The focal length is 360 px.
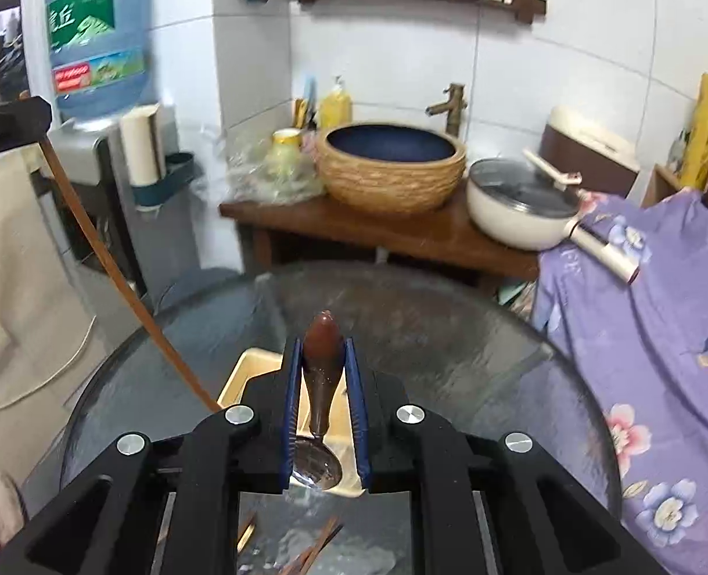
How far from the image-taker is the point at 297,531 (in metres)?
0.33

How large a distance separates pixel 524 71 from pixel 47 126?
3.691 ft

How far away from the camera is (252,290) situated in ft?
2.05

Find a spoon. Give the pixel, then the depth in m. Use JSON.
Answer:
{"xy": [318, 390], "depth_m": 0.119}

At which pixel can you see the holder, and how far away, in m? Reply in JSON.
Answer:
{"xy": [255, 360], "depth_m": 0.324}

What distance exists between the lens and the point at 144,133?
615mm

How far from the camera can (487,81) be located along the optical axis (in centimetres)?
88.6

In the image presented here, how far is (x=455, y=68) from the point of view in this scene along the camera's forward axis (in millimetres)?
889

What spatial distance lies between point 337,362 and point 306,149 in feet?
3.24

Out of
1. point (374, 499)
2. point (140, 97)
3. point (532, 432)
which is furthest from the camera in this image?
point (140, 97)

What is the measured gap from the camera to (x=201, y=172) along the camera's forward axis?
2.861 feet

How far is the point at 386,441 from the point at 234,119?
3.077 feet

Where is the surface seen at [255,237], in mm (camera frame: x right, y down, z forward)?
(-262, -132, 926)

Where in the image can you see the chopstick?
(118, 279)

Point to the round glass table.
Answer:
(467,343)

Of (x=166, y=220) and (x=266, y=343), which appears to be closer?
(x=266, y=343)

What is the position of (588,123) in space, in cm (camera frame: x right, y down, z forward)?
(62.1, -39.9, 70.6)

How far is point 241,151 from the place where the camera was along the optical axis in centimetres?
83.2

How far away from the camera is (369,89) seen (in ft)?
3.29

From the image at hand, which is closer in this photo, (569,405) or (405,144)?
(569,405)

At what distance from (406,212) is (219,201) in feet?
1.59
